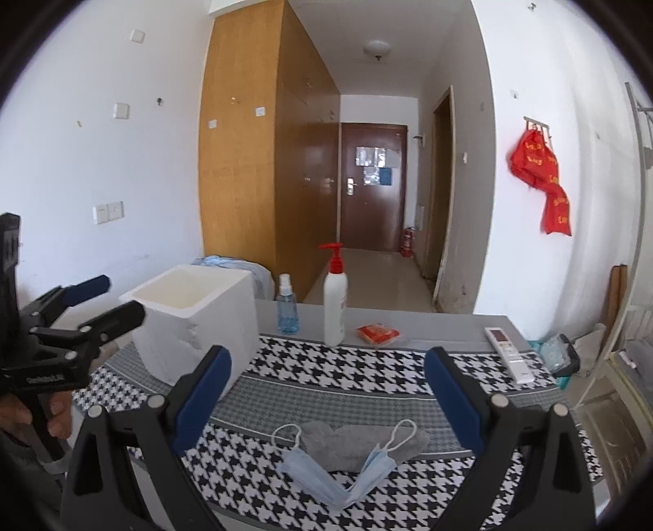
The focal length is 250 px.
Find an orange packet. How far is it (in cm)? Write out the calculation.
Location: (377, 332)
Opposite edges: (357, 334), (399, 334)
Size in the image = 399 - 357 = 42 px
Physical size ~ 8.5 cm
Depth = focal length * physical size / size in the image = 250 * 8.5 / 42 = 50.6 cm
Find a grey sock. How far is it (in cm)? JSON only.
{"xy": [359, 443], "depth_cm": 26.5}
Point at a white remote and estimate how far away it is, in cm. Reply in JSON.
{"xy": [508, 353], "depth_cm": 38.4}
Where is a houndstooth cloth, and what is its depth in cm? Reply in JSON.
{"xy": [347, 367], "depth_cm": 41.7}
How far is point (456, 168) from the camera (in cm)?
164.5
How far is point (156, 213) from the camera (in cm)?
114.5
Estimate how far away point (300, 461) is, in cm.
22.2
